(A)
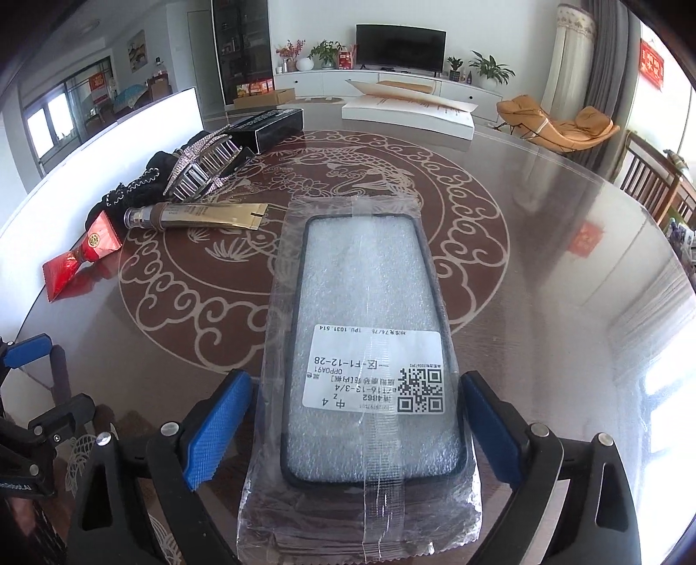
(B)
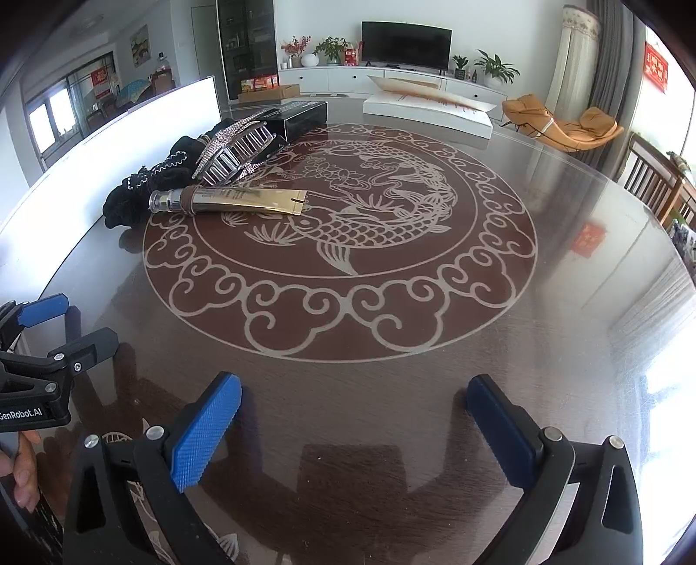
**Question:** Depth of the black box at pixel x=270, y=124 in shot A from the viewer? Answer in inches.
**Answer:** 10.3 inches or so.

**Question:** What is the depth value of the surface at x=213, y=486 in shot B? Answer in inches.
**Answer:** Maybe 3.4 inches.

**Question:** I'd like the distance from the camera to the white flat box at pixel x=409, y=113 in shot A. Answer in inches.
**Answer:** About 12.9 inches.

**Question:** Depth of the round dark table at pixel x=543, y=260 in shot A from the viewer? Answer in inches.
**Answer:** Approximately 6.7 inches.

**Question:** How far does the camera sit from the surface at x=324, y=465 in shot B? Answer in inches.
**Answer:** 3.8 inches from the camera.

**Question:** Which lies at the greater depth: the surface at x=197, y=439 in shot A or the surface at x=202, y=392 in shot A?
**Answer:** It's the surface at x=202, y=392 in shot A.

